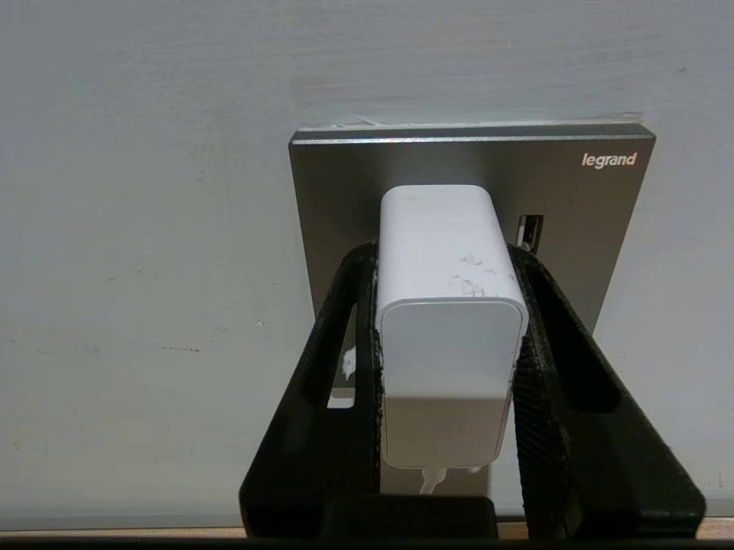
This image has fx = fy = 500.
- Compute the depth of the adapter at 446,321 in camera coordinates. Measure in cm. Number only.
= 9.7
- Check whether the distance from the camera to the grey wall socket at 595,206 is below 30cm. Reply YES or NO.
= YES
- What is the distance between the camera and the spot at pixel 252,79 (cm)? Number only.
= 13.0
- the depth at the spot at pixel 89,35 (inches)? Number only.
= 5.0
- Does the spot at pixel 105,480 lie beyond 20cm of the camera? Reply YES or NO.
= YES
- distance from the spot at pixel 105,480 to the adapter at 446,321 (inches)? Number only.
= 8.4
